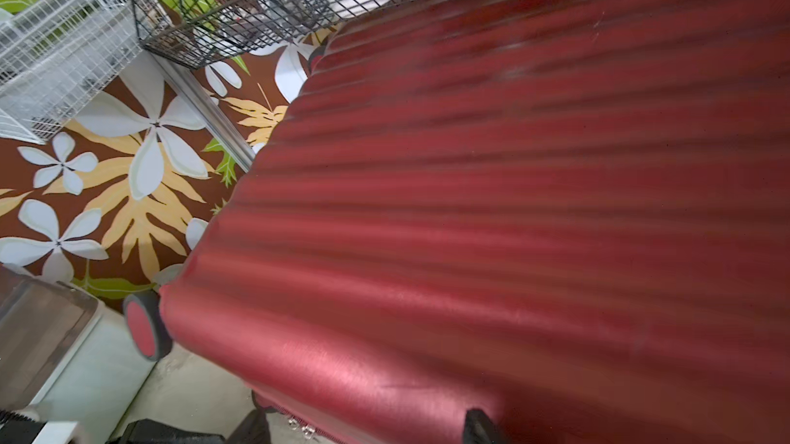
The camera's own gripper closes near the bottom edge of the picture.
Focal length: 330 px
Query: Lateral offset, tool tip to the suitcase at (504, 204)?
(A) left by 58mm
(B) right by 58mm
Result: (B) right by 58mm
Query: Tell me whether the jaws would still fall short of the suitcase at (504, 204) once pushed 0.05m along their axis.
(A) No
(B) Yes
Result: (B) Yes
